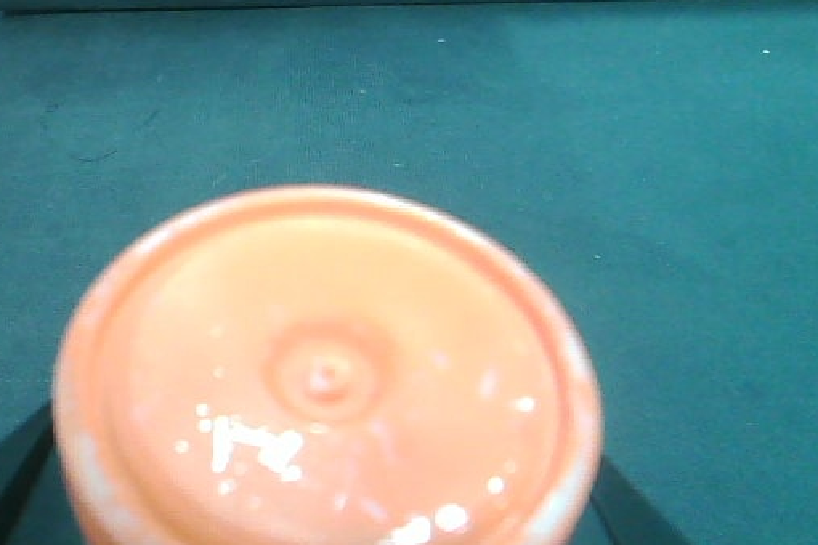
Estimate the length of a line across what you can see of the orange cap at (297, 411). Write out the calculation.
Physical size ≈ 5.6 cm
Edges: (55, 411), (599, 411)
Size in pixels = 599 − 55 = 544 px
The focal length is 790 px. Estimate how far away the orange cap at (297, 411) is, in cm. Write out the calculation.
Distance = focal length × physical size ÷ size in pixels = 790 × 5.6 ÷ 544 = 8.1 cm
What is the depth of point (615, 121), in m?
0.71
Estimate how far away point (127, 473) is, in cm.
7.5
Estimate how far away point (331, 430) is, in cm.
7.9
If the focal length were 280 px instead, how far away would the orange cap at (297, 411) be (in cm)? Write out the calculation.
Distance = focal length × physical size ÷ size in pixels = 280 × 5.6 ÷ 544 = 2.9 cm
